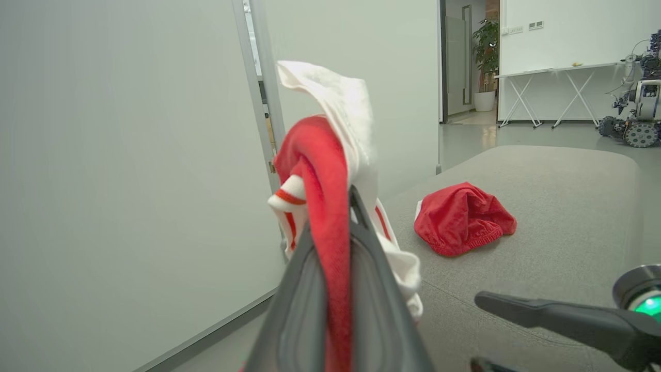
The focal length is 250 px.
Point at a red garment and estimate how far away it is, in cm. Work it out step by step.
Pixel: (465, 220)
Edges: (418, 234), (499, 202)
Size in pixels = √((499 - 418)² + (234 - 202)²) = 87 px
Physical size ≈ 15.9 cm
Distance = focal length × physical size / size in pixels = 250 × 15.9 / 87 = 45.7 cm
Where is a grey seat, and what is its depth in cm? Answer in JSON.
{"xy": [568, 189], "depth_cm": 63.2}
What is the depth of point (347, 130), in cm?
9.6
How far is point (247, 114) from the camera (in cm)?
71.2
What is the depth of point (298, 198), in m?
0.100
